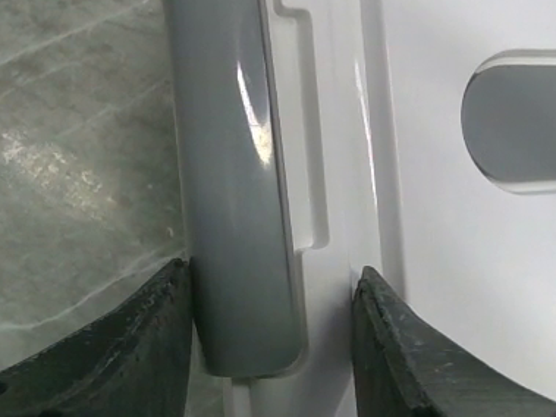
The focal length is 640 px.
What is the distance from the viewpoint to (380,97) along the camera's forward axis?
153 mm

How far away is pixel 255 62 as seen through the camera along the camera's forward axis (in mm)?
137

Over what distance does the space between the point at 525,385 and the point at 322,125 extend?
8.3cm

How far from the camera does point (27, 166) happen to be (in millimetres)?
270

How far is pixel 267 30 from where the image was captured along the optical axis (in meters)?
0.140

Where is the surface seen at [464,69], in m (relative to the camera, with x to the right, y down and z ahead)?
(0.047, -0.035, 0.158)

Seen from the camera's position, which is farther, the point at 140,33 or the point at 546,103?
the point at 140,33

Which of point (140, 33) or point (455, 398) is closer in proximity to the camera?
point (455, 398)

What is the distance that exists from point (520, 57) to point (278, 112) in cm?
7.1

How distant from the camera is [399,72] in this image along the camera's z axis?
15.3 centimetres

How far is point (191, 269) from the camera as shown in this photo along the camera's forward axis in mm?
136

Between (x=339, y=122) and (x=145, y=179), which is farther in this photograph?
(x=145, y=179)

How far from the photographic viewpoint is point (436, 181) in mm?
155

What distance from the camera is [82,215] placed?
0.275 m

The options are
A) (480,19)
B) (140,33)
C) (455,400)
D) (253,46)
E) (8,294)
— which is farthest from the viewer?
(140,33)

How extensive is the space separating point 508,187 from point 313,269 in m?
0.058

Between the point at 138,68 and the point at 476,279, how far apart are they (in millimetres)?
188

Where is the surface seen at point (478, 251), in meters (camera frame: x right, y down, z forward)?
(0.051, 0.011, 0.157)

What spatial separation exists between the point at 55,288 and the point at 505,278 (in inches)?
7.45

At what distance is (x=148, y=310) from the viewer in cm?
11.0

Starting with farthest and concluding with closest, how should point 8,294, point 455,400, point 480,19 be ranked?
point 8,294 → point 480,19 → point 455,400

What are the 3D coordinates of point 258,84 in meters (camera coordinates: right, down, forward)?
(-0.004, -0.027, 0.137)
